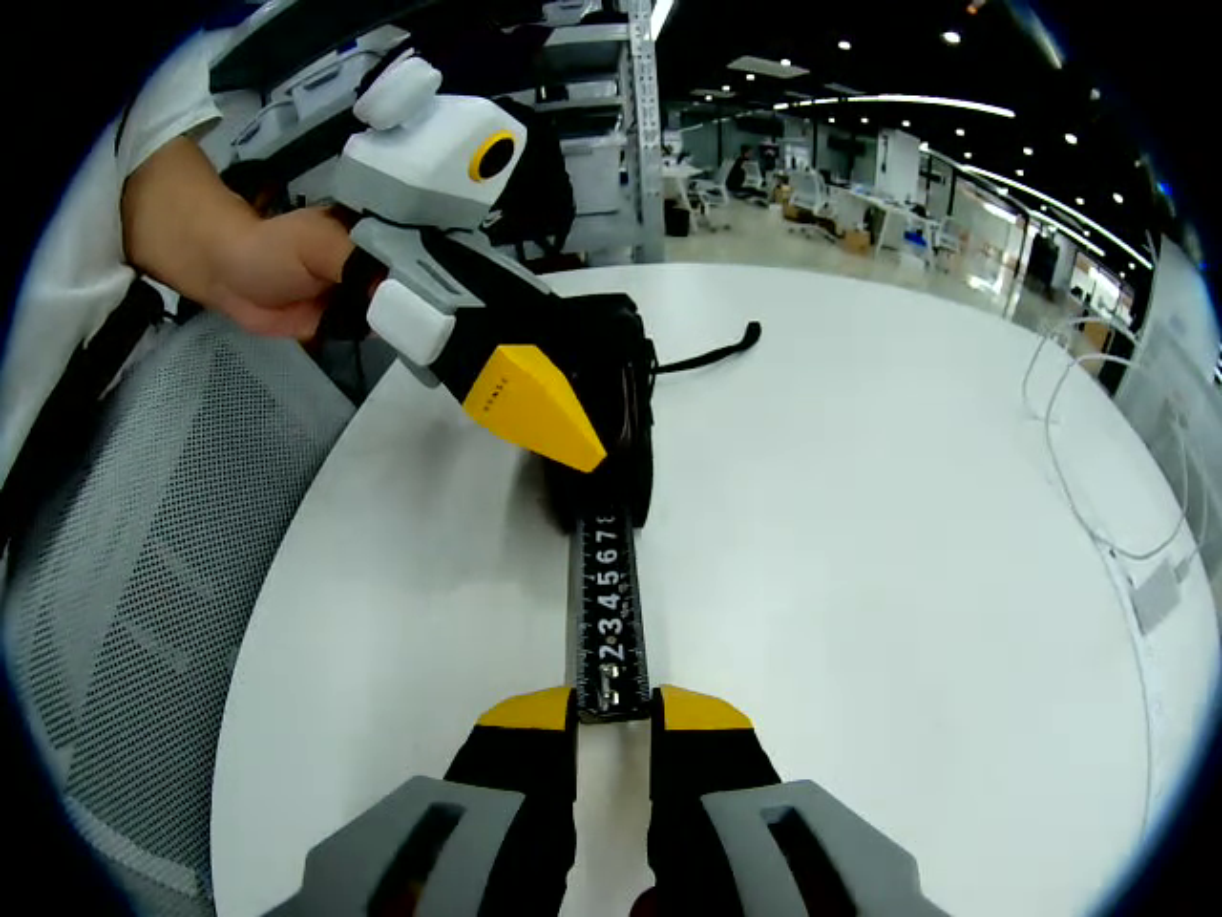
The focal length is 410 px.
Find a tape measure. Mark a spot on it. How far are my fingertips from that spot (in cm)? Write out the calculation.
Where the fingertips would meet: at (629, 670), depth ~ 12.5 cm
Tape measure: at (608, 629), depth ~ 12.5 cm
Ahead = object depth - fingertip depth = 12.5 - 12.5 = 0.0 cm
Right of the fingertips ~ -0.7 cm
Down from the fingertips ~ -1.6 cm
Total distance = sqrt(ahead**2 + right**2 + down**2) = sqrt(0.0**2 + (-0.7)**2 + (-1.6)**2) = 1.7 cm
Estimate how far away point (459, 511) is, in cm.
19.5
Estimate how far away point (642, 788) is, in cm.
10.8
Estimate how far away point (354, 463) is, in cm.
22.9
